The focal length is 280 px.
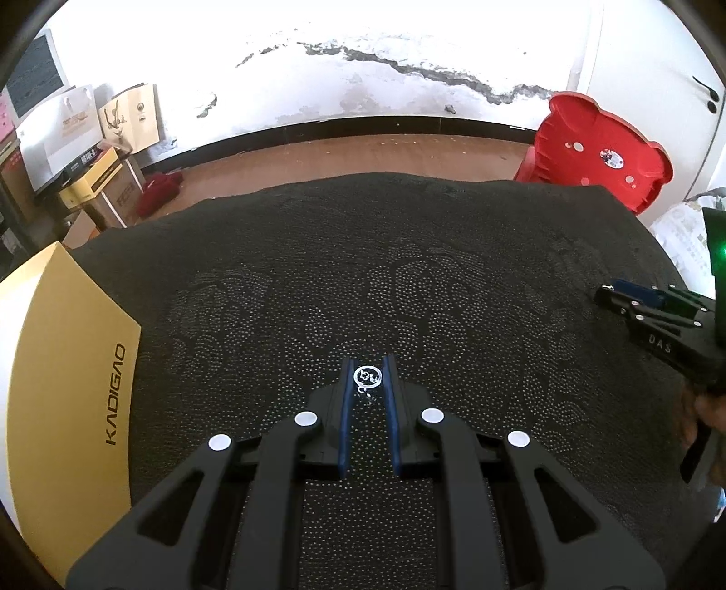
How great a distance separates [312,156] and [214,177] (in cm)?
48.9

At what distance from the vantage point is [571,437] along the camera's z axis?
12.8cm

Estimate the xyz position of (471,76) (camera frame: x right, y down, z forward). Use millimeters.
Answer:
(540, -1098, 1000)

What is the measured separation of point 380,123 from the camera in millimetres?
1210

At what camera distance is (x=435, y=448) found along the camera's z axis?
0.069 meters

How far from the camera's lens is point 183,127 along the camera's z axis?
100.8 cm

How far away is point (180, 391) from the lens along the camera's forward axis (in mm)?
151

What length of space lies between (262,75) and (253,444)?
1.408m

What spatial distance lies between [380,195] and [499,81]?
144.8 cm

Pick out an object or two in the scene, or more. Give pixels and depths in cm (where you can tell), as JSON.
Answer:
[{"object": "gold box lettered KADIGAO", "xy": [68, 386]}, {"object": "black dotted cloth", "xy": [318, 282], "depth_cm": 20.0}]

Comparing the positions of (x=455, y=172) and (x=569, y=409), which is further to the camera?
(x=455, y=172)

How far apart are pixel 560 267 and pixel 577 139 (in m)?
0.435

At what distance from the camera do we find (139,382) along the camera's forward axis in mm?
152

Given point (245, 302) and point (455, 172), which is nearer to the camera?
point (245, 302)

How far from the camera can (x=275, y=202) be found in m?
0.255

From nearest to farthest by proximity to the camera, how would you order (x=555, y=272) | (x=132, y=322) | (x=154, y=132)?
(x=132, y=322), (x=555, y=272), (x=154, y=132)

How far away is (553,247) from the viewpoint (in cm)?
22.1

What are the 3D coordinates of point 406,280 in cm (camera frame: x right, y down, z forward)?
(3.0, -1.0, 19.9)
